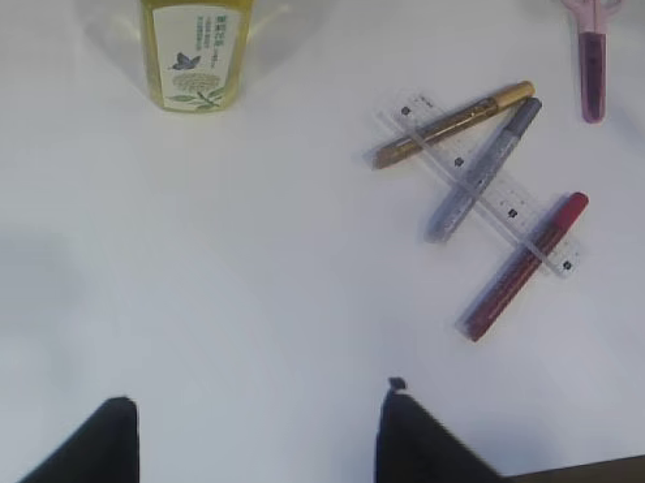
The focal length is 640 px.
**Question:** Is the gripper lined up with the bottle located at (196, 41) to within 4 cm? Answer yes or no.
**Answer:** No.

**Question:** Measure how far the ruler located at (514, 210) is from the gripper's fingertips. A rough figure will do. Use a full sentence.
**Answer:** The distance from the fingertips to the ruler located at (514, 210) is 39 cm.

**Question:** What advance is still needed to bring the fingertips level with the bottle located at (196, 41)? A rough figure will do. Use a full sentence.
**Answer:** Along where the gripper points, the separation between its tips and the bottle located at (196, 41) is 26 cm.

